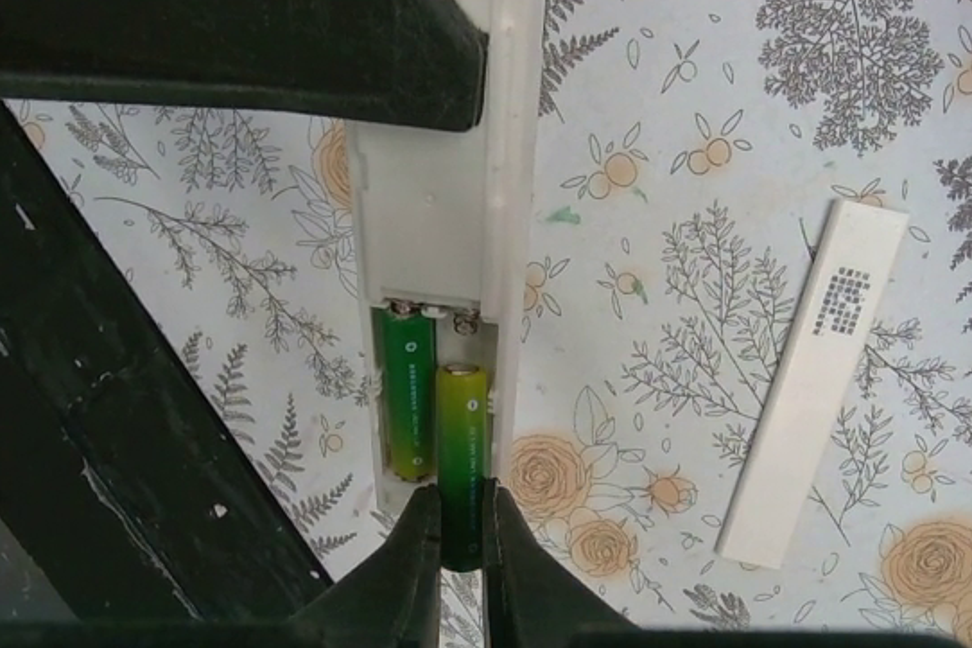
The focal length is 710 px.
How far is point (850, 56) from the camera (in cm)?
25.2
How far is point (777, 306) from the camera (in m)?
0.28
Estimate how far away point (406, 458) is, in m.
0.15
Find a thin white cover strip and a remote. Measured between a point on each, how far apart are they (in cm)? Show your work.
Thin white cover strip: at (809, 404), depth ≈ 28.1 cm
Remote: at (427, 207), depth ≈ 11.6 cm
Difference in the image plane ≈ 14.6 cm
Depth difference = 28.1 − 11.6 = 16.5 cm
Total distance = √(difference in the image plane² + depth difference²) = √(14.6² + 16.5²) = 22.0 cm
